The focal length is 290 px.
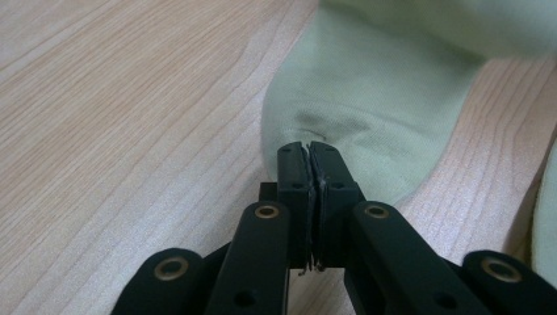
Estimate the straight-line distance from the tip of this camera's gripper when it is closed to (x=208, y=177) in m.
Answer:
0.038

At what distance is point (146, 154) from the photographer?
4.72 inches

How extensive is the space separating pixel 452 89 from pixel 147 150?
13.4 centimetres

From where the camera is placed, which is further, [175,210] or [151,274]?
[175,210]

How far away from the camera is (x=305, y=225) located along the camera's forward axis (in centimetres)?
7.4

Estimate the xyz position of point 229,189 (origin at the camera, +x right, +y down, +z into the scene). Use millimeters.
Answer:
(-20, 13, 113)

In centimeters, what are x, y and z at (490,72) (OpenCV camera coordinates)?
(9.6, -3.9, 12.8)

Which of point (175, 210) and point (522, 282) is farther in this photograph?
point (175, 210)

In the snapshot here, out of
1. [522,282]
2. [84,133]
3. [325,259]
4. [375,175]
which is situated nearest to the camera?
[522,282]

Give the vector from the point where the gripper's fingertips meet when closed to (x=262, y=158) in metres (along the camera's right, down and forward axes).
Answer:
(-0.016, -0.007, 0.003)

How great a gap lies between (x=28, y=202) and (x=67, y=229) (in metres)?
0.022

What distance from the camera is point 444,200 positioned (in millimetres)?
109

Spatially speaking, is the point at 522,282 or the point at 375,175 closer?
the point at 522,282

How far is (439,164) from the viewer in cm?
11.4

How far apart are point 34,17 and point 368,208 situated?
0.630 feet

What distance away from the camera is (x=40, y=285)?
0.103 m

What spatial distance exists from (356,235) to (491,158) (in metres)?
0.085

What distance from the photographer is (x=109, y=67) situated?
0.137 meters

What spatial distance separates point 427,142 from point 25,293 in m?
0.163

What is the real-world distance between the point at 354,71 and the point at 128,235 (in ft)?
0.355

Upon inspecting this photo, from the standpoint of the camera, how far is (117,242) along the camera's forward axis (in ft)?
0.354

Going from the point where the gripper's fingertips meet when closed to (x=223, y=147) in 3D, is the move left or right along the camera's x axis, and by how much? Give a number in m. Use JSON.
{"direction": "left", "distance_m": 0.032}

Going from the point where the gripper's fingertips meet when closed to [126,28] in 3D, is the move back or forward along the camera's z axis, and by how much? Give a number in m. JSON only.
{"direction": "forward", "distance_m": 0.031}

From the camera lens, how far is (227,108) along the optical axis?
0.126m

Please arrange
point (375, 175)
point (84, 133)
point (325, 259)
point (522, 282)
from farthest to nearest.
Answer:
point (84, 133)
point (375, 175)
point (325, 259)
point (522, 282)

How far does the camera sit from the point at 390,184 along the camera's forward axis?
97mm

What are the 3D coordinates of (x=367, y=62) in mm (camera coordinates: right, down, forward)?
(35, -38, 114)
